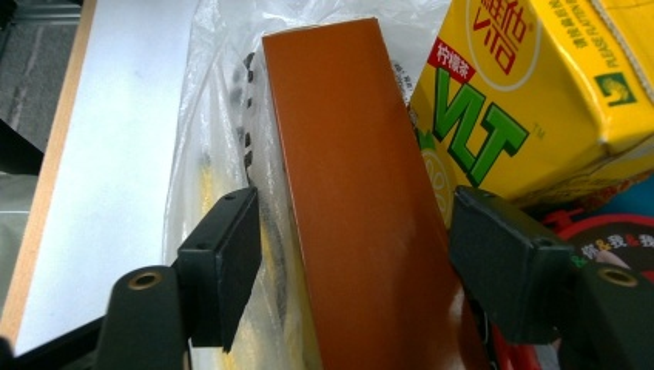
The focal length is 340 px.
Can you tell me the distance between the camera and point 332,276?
0.103 m

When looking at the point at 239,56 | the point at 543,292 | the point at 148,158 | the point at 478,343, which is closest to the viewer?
the point at 543,292

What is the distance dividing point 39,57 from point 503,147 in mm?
1393

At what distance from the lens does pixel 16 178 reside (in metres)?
0.343

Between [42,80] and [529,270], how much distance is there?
1.353 metres

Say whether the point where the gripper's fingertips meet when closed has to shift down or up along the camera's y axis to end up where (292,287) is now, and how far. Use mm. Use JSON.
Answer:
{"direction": "down", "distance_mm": 31}

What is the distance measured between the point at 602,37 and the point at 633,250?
5.4cm

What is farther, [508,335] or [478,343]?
[478,343]

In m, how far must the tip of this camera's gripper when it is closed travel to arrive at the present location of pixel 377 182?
0.011

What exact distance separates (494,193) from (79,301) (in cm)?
17.9

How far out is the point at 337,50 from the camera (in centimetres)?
13.2

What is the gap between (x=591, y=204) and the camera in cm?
10.7

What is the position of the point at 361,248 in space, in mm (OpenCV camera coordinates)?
(11, 20, 106)

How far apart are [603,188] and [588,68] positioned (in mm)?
57

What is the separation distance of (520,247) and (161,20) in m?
0.229

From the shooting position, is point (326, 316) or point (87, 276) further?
point (87, 276)

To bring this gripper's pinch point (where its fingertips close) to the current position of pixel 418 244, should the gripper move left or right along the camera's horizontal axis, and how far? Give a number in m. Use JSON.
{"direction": "right", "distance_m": 0.021}

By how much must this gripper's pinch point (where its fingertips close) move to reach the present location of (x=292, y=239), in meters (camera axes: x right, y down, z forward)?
(-0.021, 0.014, 0.012)

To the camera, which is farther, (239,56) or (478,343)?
(239,56)

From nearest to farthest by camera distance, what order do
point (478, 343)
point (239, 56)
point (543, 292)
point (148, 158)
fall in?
point (543, 292) < point (478, 343) < point (239, 56) < point (148, 158)

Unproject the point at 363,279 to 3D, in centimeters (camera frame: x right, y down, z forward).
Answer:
(1.1, 2.9, 10.3)

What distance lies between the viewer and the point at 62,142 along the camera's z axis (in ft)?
0.646

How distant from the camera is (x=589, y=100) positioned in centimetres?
6.3

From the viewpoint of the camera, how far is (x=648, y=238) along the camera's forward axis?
8.6 centimetres

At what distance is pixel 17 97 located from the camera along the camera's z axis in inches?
39.37

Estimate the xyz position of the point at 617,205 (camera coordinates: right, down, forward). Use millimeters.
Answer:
(92, 7, 105)

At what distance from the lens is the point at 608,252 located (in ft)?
0.277
